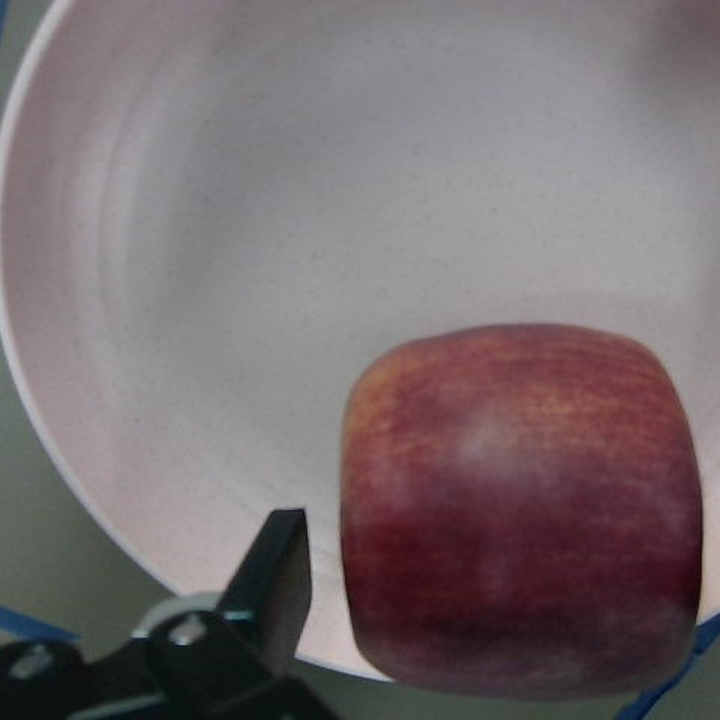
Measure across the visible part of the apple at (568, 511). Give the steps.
Physical span ≈ 6.1 cm
Edges: (341, 511), (701, 511)
Span in pixels = 701 - 341 = 360 px
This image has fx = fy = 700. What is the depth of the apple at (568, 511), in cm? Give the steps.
Distance = focal length · physical span / span in pixels = 700 · 6.1 / 360 = 11.9 cm
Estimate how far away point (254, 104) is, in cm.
15.2
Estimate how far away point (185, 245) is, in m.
0.165
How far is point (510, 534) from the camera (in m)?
0.111
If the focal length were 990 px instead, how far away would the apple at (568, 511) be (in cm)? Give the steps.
Distance = focal length · physical span / span in pixels = 990 · 6.1 / 360 = 16.8 cm
